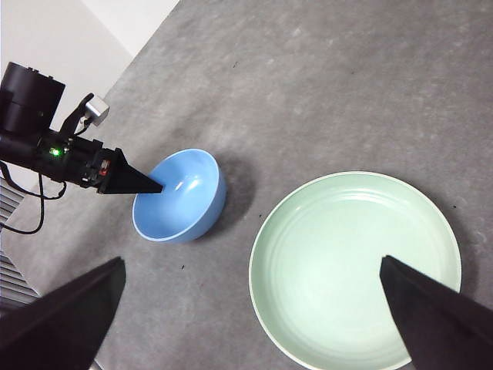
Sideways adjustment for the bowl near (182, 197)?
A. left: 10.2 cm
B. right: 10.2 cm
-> A.
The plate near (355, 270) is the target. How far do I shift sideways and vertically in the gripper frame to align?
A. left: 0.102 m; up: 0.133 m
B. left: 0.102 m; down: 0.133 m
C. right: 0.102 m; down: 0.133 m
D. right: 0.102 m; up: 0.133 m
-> C.
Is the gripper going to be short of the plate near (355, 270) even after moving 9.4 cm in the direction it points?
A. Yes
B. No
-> A.
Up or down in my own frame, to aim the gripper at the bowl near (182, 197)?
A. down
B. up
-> A.
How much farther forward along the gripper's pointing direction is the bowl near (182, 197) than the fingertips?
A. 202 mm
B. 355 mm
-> B.
